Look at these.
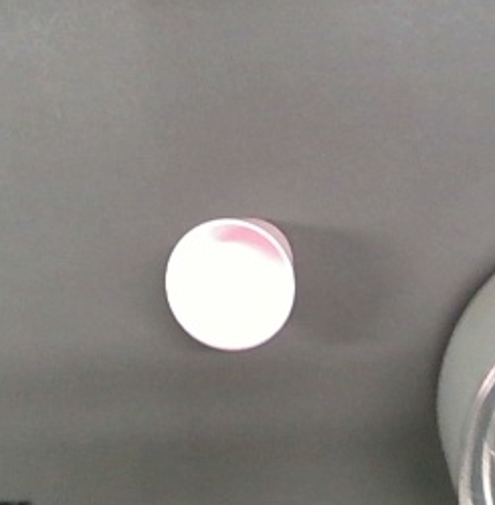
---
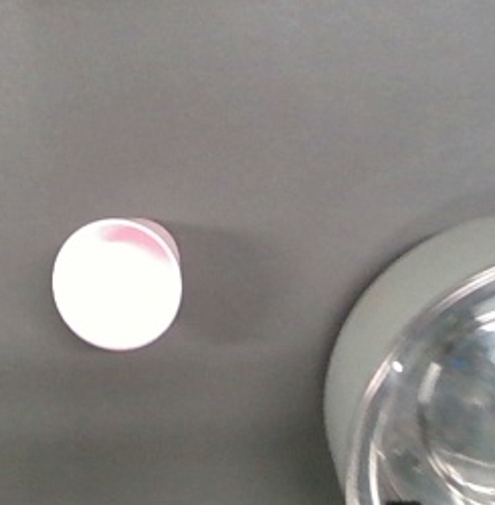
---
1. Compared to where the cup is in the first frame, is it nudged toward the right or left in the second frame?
left
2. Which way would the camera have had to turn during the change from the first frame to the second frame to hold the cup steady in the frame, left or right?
left
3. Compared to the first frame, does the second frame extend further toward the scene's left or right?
right
